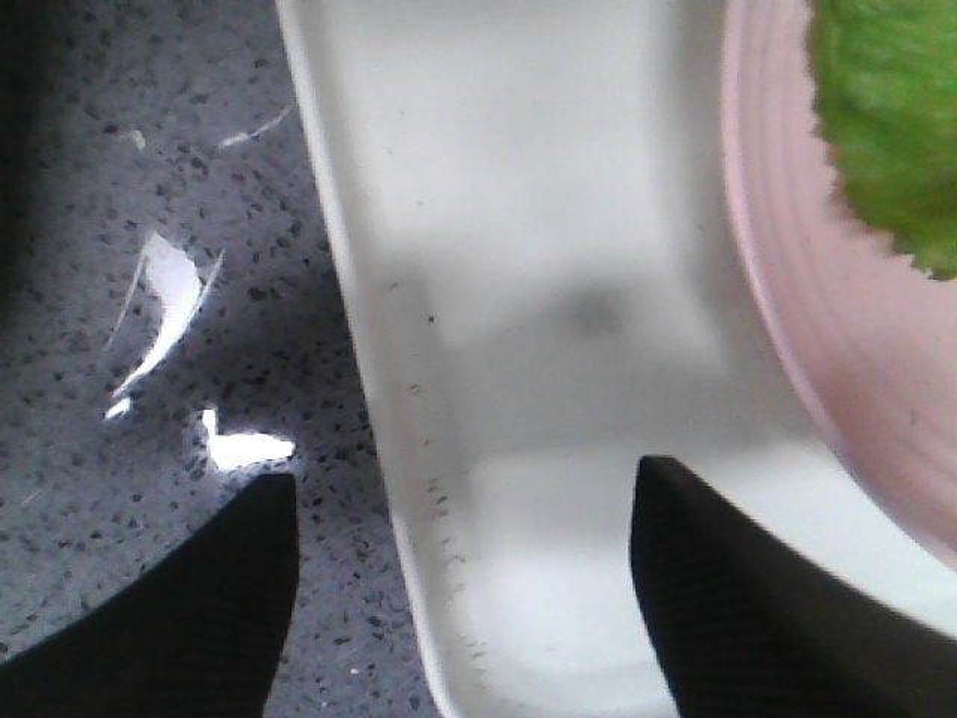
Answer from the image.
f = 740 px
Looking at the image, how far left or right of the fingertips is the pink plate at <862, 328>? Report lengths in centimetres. Around 8 centimetres to the right.
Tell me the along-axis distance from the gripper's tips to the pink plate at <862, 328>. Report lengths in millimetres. Around 38 millimetres to go.
